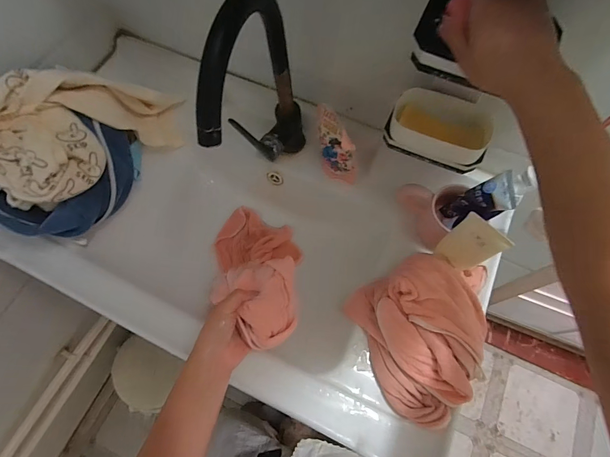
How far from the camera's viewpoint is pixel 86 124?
503 mm

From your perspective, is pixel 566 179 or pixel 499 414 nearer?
pixel 566 179

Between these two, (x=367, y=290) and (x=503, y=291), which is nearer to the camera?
(x=367, y=290)

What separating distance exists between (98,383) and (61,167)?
3.062ft

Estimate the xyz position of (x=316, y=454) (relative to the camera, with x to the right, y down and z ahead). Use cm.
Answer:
(1.4, 28.5, 43.2)

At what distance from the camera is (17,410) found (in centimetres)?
79.6

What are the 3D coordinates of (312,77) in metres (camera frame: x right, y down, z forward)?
(0.013, -0.263, 0.601)

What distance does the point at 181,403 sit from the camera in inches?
14.34

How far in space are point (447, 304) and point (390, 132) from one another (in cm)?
23.1

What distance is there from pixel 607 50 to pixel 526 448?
46.94 inches

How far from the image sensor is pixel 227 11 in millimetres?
300

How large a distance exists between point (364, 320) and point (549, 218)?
0.281m

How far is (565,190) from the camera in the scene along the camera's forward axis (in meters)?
0.274

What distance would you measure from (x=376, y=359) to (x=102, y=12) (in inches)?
29.46

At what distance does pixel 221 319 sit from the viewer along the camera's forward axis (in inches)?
16.25

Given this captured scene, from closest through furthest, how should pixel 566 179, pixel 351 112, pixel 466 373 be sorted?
pixel 566 179 → pixel 466 373 → pixel 351 112

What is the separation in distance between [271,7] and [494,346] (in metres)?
1.253

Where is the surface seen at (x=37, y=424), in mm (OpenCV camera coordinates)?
(-657, 482, 834)

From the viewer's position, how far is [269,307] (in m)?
0.440

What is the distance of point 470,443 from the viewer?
1.085 metres

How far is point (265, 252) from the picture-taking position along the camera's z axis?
2.135 feet

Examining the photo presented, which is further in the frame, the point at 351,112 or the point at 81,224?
the point at 351,112

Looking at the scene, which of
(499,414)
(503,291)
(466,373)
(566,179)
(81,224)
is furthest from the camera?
(499,414)
